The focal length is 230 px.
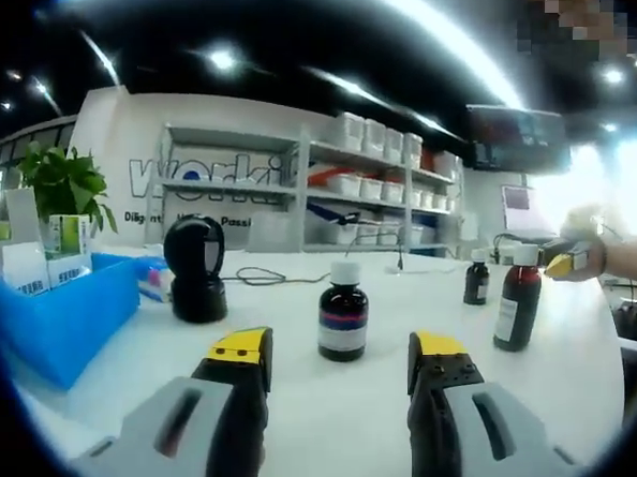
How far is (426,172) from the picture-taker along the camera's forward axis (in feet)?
9.670

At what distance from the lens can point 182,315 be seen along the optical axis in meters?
0.243

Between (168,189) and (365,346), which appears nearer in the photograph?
(365,346)

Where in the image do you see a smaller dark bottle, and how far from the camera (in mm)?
(475, 281), 321 mm

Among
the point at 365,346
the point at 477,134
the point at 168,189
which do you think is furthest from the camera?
the point at 168,189

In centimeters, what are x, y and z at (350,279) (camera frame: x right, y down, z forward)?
(2.8, 3.6, 19.8)

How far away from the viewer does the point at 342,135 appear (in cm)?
250.6

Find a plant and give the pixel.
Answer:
(63, 184)

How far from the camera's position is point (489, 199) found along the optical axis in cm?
344.5

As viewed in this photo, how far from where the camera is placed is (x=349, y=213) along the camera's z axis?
2.867 meters

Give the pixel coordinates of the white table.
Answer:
(583, 340)

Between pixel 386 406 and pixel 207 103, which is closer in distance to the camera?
pixel 386 406

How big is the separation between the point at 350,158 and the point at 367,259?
6.689 feet

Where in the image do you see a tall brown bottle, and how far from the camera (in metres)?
(516, 299), 0.157 metres

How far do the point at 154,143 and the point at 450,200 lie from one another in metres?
4.478

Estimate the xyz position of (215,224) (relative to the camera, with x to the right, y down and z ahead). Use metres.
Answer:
(-0.139, -0.019, 0.284)

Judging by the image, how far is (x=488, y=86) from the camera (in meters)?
2.175

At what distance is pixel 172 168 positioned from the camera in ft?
6.857

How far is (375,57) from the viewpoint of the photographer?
2.235 meters

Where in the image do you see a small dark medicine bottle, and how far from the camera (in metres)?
(342, 319), 0.189 metres

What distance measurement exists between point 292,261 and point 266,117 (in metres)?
2.442

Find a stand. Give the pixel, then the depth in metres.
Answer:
(195,270), 0.247 metres

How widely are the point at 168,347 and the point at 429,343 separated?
22.7 cm
